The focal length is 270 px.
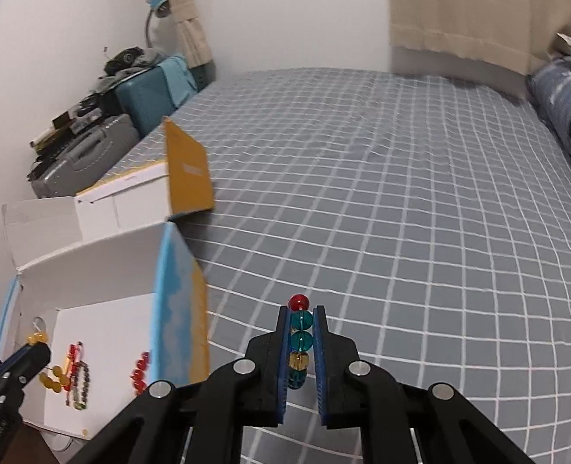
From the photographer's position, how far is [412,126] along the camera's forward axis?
2.144ft

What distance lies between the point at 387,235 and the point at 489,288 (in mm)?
172

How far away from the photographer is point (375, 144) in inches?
23.62

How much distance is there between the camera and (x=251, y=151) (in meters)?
0.66

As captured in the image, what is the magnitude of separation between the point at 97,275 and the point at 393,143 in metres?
0.66

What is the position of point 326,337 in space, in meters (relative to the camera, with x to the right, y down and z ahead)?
(0.015, 0.039, 0.093)

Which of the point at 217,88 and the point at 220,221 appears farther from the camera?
the point at 217,88

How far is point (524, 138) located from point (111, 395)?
1128 millimetres

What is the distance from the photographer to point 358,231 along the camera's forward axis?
0.40m

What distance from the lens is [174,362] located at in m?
0.20

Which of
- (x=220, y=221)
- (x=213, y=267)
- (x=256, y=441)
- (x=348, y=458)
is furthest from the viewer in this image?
(x=220, y=221)

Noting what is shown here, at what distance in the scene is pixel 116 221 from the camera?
501mm

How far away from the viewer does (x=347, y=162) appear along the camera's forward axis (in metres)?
0.56

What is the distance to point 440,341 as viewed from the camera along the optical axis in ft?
0.82

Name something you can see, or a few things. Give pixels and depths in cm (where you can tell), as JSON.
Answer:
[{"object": "multicoloured bead bracelet", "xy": [299, 343]}, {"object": "grey checked bedsheet", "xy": [407, 226], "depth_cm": 39.4}]

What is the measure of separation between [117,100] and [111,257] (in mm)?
932

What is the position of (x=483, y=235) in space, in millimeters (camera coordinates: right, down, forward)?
(319, 0, 353)

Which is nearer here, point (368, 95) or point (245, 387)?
point (245, 387)
